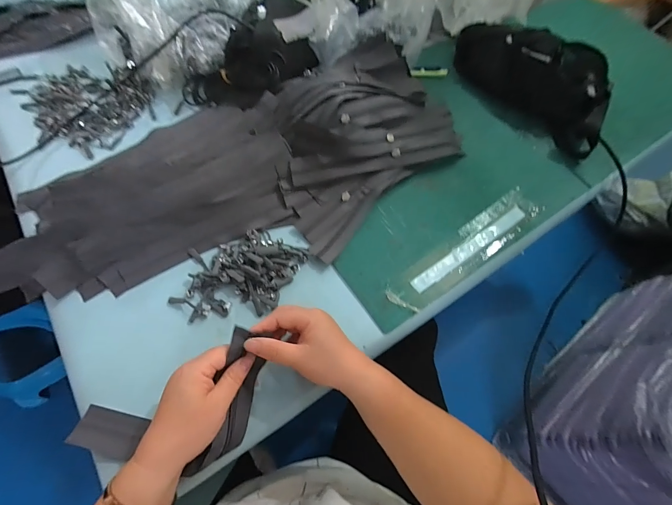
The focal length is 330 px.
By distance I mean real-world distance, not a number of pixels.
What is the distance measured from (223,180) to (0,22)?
59.6cm

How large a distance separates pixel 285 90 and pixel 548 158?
0.44 metres

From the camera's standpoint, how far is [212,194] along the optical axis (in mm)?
442

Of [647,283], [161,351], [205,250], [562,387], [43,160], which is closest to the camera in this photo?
[161,351]

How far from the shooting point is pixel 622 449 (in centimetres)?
66.9

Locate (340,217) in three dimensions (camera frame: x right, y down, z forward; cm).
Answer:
(0.6, -5.0, 47.2)

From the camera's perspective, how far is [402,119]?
1.666ft

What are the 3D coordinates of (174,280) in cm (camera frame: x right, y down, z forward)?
(-21.0, 3.6, 42.4)

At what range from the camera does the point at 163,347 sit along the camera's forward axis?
39.1cm

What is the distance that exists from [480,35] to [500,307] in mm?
942

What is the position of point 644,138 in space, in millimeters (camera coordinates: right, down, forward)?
(518, -191, 548)

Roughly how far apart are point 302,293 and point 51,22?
28.36 inches

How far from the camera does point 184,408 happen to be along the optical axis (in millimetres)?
287

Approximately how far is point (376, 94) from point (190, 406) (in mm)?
465

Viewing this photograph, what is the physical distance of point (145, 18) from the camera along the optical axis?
531mm

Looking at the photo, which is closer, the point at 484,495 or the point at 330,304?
the point at 484,495

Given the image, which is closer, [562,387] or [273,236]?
[273,236]

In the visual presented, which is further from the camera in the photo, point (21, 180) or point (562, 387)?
point (562, 387)

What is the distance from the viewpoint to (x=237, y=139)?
1.553 feet

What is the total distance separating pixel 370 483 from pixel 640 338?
874 millimetres

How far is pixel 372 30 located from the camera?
559 mm

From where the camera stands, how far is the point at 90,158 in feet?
1.67

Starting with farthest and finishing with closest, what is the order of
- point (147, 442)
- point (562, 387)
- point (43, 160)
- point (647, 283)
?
point (647, 283) > point (562, 387) > point (43, 160) > point (147, 442)
